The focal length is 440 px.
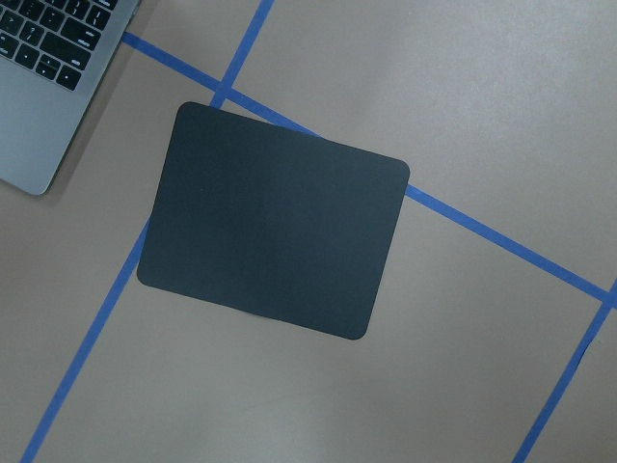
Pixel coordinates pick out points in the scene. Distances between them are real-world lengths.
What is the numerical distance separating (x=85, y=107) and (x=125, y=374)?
23.4 centimetres

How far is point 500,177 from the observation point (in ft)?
1.290

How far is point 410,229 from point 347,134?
0.100m

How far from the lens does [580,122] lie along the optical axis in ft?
1.287

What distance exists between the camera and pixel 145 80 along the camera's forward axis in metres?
0.382

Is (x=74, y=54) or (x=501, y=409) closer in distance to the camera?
(x=74, y=54)

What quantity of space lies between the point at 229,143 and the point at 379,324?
8.16 inches

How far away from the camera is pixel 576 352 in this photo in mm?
403

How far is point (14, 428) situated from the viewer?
0.394 meters

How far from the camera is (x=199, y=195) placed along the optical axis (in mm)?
387

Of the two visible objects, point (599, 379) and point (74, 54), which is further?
point (599, 379)

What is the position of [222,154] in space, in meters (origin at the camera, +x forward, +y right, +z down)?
(0.386, -0.075, -0.065)

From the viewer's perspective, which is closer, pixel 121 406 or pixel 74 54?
pixel 74 54

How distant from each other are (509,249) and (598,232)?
0.268 ft

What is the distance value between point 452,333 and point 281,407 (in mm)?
167

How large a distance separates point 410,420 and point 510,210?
0.209 meters

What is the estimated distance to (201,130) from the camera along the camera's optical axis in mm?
385

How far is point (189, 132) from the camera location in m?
0.385

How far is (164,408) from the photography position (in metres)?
0.397

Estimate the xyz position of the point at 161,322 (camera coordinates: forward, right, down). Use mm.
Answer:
(393, -130, 82)

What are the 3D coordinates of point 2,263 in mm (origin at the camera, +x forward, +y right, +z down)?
(386, -267, 30)
